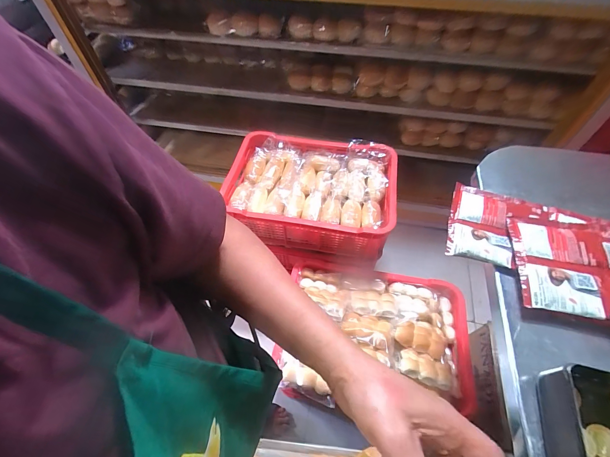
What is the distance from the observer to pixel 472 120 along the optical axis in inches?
40.34

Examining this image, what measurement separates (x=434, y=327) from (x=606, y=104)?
0.786 meters

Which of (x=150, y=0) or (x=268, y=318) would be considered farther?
(x=150, y=0)

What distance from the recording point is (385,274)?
89.1 cm

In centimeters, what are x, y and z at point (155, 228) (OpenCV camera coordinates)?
(-9.3, 0.0, 18.1)

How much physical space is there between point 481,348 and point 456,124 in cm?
75.4

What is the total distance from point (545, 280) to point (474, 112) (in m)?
0.853

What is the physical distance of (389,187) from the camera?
0.875 m

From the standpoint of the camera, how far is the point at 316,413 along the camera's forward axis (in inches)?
39.65

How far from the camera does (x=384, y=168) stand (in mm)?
949

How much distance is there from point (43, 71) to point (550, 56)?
1126 millimetres

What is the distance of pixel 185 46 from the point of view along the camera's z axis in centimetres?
115.7

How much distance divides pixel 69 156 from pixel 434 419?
0.875ft

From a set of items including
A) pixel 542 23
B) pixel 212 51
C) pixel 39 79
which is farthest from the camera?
pixel 212 51

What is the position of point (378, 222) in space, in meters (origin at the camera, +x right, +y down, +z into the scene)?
(0.207, -0.018, 0.826)

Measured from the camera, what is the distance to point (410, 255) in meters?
1.286

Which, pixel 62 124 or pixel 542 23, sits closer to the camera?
pixel 62 124

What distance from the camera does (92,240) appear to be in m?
0.154

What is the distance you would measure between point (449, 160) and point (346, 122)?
0.442 metres

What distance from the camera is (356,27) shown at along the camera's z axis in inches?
32.77

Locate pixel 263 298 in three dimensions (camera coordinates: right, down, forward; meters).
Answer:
(-0.039, 0.066, 0.275)

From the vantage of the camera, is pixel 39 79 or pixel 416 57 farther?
pixel 416 57

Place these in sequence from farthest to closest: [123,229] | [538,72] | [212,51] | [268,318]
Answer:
[212,51]
[538,72]
[268,318]
[123,229]
